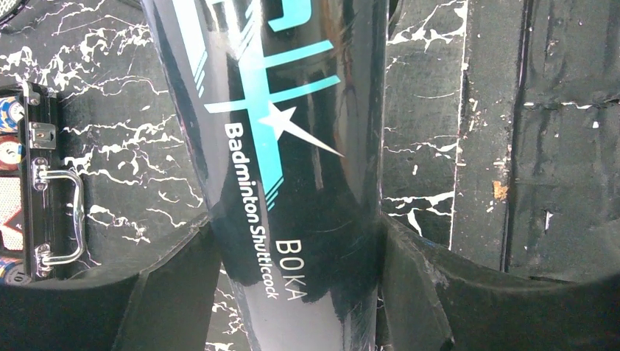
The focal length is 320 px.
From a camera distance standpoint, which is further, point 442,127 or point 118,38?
point 118,38

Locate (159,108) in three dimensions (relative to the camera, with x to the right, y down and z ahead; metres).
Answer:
(-0.151, -0.067, 0.316)

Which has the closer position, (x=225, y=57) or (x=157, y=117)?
(x=225, y=57)

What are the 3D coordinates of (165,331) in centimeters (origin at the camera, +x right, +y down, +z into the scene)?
(-3.5, 3.8, 7.6)

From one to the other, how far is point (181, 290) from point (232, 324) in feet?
0.773

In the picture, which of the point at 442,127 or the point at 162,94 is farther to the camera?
the point at 162,94

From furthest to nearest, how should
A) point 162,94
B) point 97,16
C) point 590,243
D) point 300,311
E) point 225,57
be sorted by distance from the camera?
point 97,16 → point 162,94 → point 590,243 → point 300,311 → point 225,57

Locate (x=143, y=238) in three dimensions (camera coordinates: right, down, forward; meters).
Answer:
(-0.174, 0.066, 0.329)

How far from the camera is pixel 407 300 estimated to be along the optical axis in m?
0.089

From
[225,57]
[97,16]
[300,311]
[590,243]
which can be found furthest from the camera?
[97,16]

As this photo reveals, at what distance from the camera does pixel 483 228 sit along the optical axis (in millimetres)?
223

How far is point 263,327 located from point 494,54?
0.727 ft

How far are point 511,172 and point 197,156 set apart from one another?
211mm

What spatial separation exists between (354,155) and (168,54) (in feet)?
0.179

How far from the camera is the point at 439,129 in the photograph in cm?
22.6

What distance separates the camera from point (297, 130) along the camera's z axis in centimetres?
8.0

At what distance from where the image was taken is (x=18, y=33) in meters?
0.395

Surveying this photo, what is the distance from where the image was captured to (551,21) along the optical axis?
0.675 feet

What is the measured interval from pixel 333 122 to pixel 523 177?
0.191m

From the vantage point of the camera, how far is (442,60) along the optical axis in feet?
0.737

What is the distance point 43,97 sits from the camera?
345mm

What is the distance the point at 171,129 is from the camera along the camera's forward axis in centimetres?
31.1
